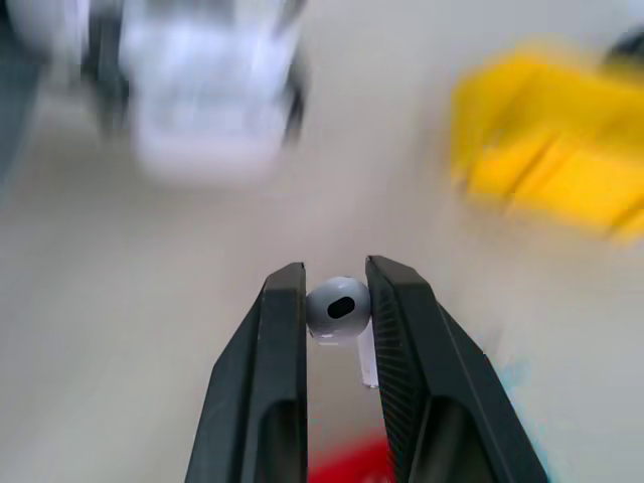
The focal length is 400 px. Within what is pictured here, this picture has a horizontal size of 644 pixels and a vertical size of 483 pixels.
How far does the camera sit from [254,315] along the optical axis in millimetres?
74

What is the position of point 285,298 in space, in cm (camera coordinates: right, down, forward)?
(-0.6, 1.1, 7.4)

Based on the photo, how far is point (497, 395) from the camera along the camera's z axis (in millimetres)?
60

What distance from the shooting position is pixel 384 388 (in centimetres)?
7.8

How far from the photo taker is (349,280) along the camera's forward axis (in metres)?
0.094

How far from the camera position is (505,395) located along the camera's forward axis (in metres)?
0.061

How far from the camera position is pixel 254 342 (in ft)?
0.224

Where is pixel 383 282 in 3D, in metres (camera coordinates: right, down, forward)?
(0.014, 0.009, 0.083)

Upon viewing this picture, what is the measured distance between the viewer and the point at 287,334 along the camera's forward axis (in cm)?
6.7

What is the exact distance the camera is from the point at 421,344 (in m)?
0.064

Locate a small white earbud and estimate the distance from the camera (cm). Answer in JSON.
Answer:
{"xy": [340, 309], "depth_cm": 9.2}
